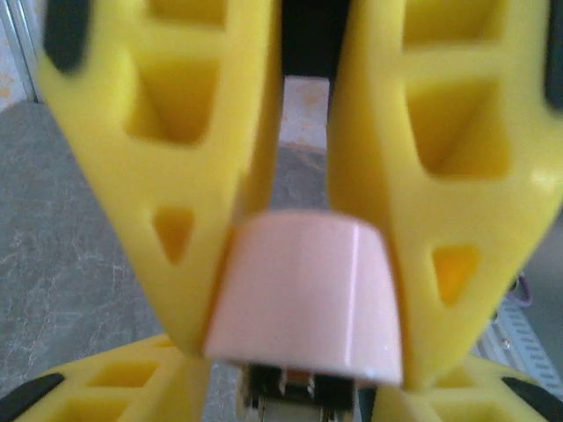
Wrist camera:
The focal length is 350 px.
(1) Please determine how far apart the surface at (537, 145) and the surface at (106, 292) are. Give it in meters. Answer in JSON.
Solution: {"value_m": 0.419}
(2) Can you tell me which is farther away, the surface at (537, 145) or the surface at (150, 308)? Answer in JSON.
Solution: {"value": "surface at (150, 308)"}
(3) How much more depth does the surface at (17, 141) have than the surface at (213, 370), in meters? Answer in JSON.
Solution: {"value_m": 0.234}
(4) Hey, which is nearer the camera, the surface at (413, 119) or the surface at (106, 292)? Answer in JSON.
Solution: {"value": "surface at (413, 119)"}
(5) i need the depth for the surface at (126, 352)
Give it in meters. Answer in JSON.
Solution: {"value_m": 0.074}
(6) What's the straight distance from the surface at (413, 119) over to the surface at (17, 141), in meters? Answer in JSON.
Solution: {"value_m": 0.700}
